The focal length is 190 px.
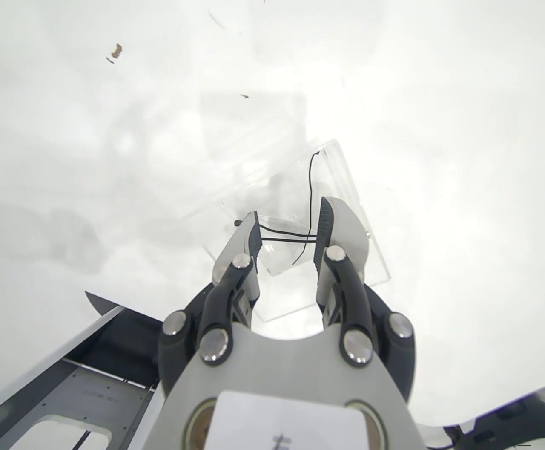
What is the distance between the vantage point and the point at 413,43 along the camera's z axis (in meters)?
0.105

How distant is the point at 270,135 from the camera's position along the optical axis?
125 millimetres

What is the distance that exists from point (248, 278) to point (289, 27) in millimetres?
133

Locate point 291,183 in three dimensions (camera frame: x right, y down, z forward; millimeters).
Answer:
(2, -19, 138)

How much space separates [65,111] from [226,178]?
108 millimetres

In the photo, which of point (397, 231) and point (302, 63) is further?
point (397, 231)

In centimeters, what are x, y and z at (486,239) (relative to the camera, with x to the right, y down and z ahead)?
(15.7, 2.3, 15.1)

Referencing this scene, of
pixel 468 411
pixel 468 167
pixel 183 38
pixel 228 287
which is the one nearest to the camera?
pixel 228 287

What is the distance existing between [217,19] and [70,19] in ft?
0.273

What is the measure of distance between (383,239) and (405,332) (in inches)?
3.79

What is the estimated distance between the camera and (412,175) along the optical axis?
0.438ft

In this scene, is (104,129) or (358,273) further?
(104,129)

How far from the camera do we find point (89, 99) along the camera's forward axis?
0.119 metres

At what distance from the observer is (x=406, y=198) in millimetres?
140

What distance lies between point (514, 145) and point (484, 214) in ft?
0.161

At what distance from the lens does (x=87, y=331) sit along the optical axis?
403 millimetres

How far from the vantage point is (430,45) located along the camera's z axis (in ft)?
0.345

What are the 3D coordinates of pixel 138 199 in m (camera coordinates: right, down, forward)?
(-0.115, -0.009, 0.145)

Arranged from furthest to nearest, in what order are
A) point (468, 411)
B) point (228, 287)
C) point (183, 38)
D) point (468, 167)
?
point (468, 411)
point (468, 167)
point (183, 38)
point (228, 287)

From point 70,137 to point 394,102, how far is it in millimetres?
214

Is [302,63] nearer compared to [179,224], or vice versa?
[302,63]

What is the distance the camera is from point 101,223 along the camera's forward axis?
0.504 ft

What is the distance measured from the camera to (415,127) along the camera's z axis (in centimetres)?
12.1
